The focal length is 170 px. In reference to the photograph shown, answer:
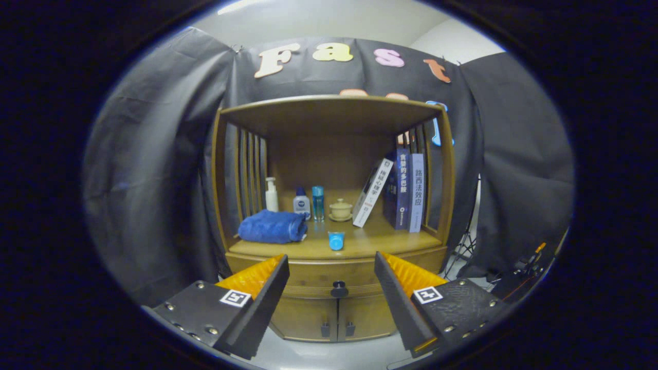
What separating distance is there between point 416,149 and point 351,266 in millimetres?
446

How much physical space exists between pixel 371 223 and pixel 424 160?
0.29 meters

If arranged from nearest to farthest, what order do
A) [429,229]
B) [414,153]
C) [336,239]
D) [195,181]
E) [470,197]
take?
[336,239], [429,229], [414,153], [195,181], [470,197]

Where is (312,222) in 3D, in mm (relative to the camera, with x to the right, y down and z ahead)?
(-72, 123, 586)

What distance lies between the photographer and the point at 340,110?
14.40 inches

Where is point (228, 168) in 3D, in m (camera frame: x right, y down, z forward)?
(-0.499, -0.130, 0.690)

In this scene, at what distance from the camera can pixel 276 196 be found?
1.895 ft

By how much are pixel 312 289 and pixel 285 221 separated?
206 millimetres

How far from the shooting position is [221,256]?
0.68m

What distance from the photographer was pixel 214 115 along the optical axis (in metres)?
0.62

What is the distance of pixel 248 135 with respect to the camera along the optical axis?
0.46 metres

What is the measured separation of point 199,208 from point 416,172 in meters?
0.88

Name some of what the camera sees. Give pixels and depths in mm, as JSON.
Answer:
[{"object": "countertop", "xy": [380, 237], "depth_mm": 428}, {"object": "drawer", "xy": [329, 274], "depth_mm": 323}, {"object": "small blue cup", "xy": [335, 239], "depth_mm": 372}, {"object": "folded blue towel", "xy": [271, 226], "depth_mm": 390}]

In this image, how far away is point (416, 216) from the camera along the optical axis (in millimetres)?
428

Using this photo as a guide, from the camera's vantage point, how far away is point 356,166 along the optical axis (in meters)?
0.66

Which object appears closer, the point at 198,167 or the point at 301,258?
the point at 301,258

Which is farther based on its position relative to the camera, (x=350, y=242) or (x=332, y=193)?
(x=332, y=193)

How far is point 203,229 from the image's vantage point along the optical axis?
60.2cm
